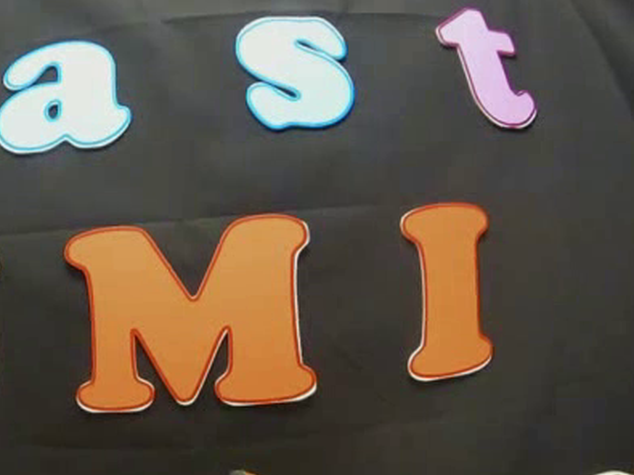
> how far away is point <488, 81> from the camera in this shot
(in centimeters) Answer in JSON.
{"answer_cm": 89.7}
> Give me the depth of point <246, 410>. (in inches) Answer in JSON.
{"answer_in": 27.5}
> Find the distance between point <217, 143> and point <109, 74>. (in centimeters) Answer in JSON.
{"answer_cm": 23.7}
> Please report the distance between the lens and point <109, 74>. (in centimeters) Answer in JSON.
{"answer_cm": 77.0}
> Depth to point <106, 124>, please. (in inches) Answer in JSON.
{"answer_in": 29.5}
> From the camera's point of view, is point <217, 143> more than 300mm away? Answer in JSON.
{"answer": true}
